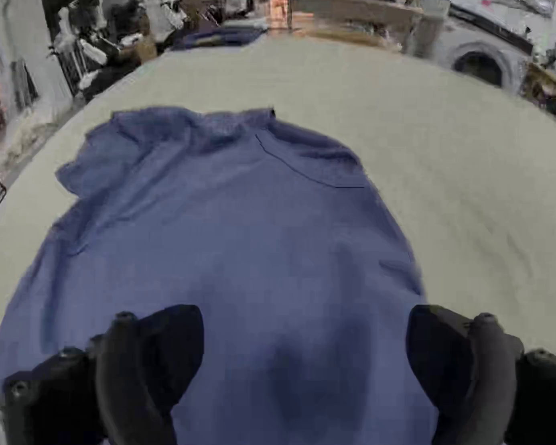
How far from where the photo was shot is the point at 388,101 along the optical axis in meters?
0.323

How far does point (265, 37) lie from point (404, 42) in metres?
1.059

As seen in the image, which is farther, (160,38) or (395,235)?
(160,38)

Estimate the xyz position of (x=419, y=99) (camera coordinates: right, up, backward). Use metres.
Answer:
(0.267, 0.232, -0.335)

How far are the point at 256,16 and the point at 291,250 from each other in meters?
4.042

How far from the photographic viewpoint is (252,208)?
0.197m

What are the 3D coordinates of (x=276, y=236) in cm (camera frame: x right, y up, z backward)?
(-0.2, -1.1, -18.2)

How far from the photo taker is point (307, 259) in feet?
0.555

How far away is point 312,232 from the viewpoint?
0.180m

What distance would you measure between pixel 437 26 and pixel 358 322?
54.25 inches

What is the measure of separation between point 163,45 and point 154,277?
140.22 inches

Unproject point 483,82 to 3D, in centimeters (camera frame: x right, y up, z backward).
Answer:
(73.7, 49.8, -48.5)

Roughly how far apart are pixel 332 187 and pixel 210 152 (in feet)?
0.458

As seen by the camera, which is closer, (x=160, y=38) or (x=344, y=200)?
(x=344, y=200)

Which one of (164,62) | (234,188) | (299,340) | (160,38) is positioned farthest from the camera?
(160,38)

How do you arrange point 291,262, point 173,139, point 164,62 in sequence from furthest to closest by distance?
point 164,62
point 173,139
point 291,262

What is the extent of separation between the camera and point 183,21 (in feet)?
7.072

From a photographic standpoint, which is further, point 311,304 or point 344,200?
point 344,200

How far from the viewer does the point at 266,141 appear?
23.6cm

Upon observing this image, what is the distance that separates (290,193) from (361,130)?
0.500 feet

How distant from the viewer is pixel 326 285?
157 mm

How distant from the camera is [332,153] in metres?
0.216

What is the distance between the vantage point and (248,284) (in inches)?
6.44
